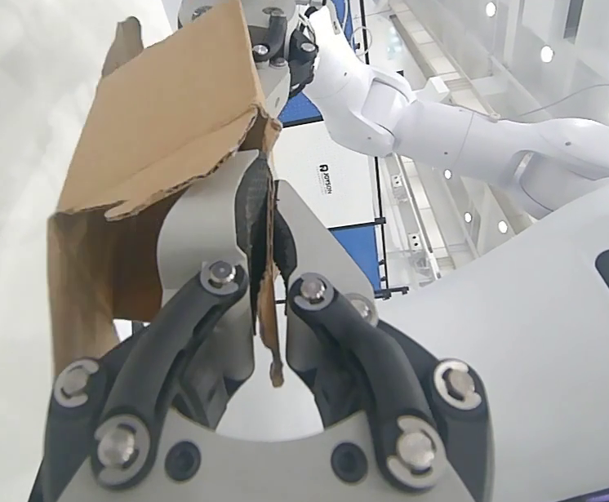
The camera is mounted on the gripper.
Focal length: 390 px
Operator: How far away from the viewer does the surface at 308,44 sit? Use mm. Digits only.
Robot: 204
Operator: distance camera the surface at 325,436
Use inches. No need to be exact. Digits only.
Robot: 3
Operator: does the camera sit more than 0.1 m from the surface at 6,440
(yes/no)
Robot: Yes.
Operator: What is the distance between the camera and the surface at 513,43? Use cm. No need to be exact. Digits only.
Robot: 513
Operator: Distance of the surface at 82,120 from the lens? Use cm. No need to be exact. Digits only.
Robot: 35
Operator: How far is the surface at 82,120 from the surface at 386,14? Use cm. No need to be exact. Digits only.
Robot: 719
